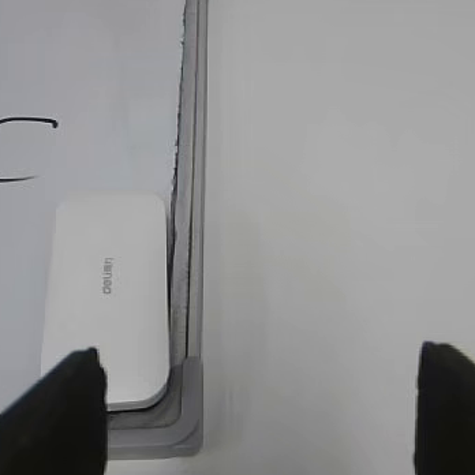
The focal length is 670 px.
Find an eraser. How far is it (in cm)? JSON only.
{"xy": [107, 299], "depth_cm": 33.2}
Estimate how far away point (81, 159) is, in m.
0.42
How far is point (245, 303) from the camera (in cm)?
37.0
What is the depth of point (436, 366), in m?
0.11
